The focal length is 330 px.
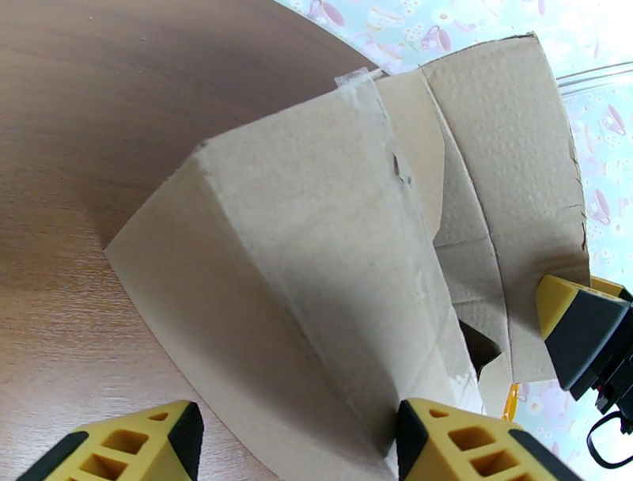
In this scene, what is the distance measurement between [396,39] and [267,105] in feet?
1.02

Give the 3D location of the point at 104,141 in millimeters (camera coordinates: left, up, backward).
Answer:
(131, 72, -186)

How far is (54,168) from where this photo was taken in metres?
0.16

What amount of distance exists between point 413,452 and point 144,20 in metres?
0.33

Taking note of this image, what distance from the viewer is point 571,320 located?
129mm

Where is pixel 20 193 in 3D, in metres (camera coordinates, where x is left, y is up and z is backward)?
(0.171, 0.034, -0.144)

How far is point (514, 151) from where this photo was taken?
0.14 meters

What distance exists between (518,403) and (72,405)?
70.6cm

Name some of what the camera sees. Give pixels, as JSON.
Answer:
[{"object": "box", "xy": [316, 262]}]

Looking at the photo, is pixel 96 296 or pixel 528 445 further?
pixel 96 296

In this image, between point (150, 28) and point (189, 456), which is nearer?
point (189, 456)

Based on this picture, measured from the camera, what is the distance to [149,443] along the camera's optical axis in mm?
62

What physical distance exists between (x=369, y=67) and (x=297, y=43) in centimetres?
15.0

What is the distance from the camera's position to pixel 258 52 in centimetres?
29.0

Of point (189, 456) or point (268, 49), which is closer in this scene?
point (189, 456)

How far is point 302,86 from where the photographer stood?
0.33 m

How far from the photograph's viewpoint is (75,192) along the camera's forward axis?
0.17 metres

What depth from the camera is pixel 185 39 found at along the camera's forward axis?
235mm
